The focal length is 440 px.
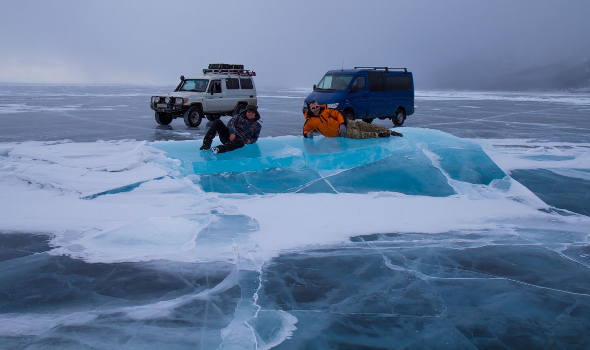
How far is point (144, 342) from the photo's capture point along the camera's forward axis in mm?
3320

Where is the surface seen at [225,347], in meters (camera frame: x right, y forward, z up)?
(-0.52, 3.32, -1.29)

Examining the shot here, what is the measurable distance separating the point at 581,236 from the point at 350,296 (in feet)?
12.5

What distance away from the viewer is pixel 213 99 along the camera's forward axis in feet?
53.8

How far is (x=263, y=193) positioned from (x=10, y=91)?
47.4 m

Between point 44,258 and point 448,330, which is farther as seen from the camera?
point 44,258

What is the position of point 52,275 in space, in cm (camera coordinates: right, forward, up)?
(-239, 438, -98)

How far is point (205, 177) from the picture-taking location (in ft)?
24.8

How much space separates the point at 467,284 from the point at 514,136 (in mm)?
11861

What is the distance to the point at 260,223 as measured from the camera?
608 cm

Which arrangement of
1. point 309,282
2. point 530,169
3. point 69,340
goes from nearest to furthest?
point 69,340, point 309,282, point 530,169

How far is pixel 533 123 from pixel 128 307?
19711 mm

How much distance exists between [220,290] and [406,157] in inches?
210

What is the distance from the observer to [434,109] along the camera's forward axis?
86.5ft

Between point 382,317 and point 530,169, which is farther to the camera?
point 530,169

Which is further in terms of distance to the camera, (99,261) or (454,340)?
(99,261)

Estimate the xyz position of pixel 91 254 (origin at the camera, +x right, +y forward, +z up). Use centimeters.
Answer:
(-224, 491, -88)

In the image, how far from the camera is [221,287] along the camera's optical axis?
4262 millimetres

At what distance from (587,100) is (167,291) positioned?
50.0 metres

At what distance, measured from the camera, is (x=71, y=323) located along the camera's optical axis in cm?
353

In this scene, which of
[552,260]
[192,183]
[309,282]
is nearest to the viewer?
[309,282]

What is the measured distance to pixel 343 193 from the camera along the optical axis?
7.48 m

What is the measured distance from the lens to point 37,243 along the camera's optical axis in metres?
5.21
